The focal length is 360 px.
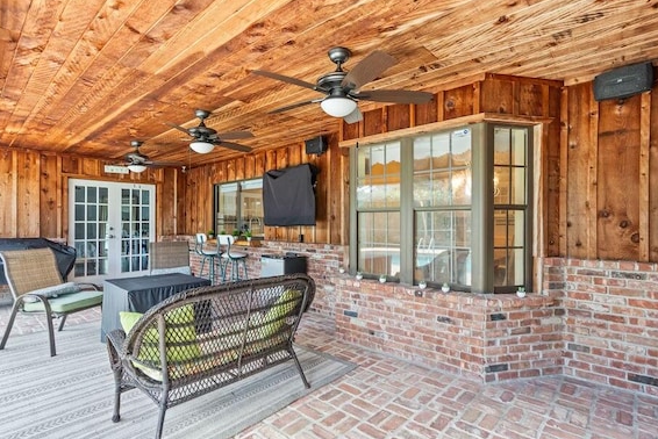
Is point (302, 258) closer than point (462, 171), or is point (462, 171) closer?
point (462, 171)

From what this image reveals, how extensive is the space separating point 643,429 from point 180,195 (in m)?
8.24

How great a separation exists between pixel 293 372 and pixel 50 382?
200 cm

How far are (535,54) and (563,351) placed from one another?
254cm

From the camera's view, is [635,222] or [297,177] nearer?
[635,222]

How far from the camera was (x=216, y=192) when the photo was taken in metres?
7.63

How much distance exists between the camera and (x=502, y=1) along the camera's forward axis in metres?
2.08

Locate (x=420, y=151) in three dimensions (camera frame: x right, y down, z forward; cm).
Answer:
(92, -69, 362)

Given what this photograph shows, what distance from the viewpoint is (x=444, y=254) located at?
345 centimetres

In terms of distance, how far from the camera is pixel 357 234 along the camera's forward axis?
13.5 feet

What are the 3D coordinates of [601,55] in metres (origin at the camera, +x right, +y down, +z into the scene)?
(2.08, -1.25, 2.75)

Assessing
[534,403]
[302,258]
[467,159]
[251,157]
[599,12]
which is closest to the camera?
[599,12]

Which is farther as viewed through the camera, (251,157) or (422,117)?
(251,157)

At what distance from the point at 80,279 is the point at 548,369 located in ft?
24.7

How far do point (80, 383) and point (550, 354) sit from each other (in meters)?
4.03

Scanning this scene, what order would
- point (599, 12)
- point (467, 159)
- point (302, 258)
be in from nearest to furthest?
1. point (599, 12)
2. point (467, 159)
3. point (302, 258)

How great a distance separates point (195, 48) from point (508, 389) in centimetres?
363

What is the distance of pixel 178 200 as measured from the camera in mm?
8141

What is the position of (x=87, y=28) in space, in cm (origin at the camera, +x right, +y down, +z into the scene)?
(-161, -128, 238)

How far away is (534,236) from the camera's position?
329cm

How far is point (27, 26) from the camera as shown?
7.67 feet

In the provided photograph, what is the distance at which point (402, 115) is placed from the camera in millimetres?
3654

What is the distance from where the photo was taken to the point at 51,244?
5.88m
